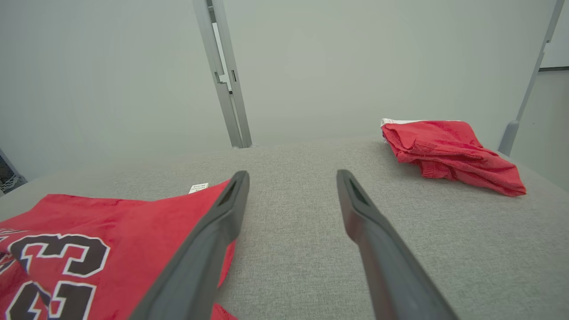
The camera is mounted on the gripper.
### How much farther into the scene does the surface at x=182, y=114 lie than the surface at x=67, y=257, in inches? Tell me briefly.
My estimate is 22.1 inches.

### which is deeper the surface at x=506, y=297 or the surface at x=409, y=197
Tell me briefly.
The surface at x=409, y=197.

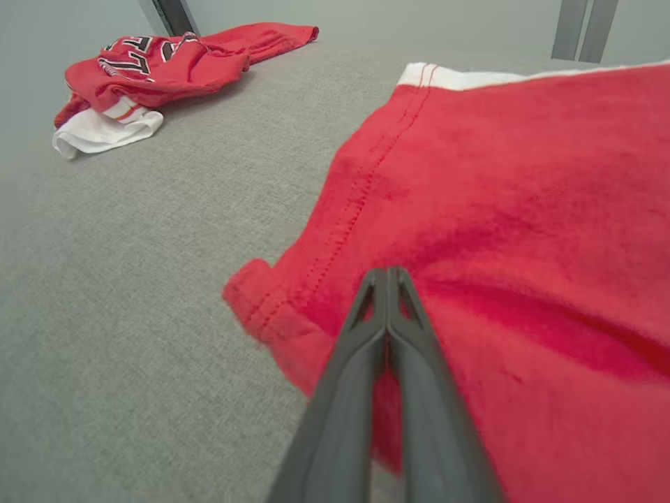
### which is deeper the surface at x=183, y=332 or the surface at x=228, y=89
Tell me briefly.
The surface at x=228, y=89.

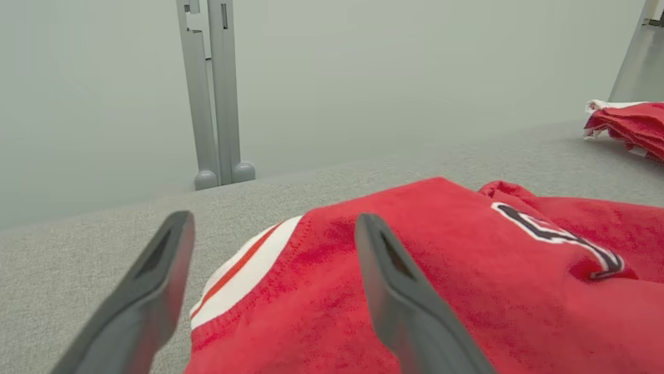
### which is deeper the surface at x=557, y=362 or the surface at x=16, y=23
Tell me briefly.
The surface at x=16, y=23.

